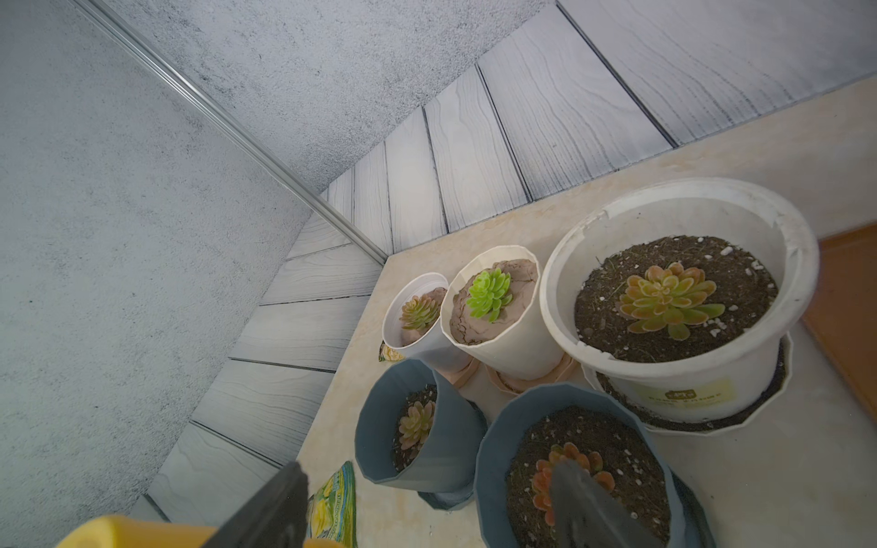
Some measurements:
how far till the fingertips are even with the large white pot located at [732, 210]
Use centimeters.
=> Approx. 17.0cm
How far left or right should I steer the arm to line up with the reddish succulent located at [540, 492] (centimeters)?
=> 8.3cm to the right
The pink-green succulent located at [662, 299]: still ahead of the fingertips after they advance 7.2cm in the direction they face? (Y/N)
=> Y
right shift needed to reach the small white pot located at [522, 352]? (Y/N)
=> Y
distance left right from fingers to the pink-green succulent located at [662, 299] (centimeters)?
=> 17.5cm to the right
State the lateral offset of the yellow label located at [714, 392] with respect to the gripper tips. Use centimeters.
=> 20.3cm to the right
Left/right offset of the large white pot located at [732, 210] with respect to the end effector (centimeters)?
=> 22.2cm to the right
From the wrist camera's point of view, how high or low is the reddish succulent located at [540, 492] relative to the gripper's aim (centimeters)?
=> 14.8cm down
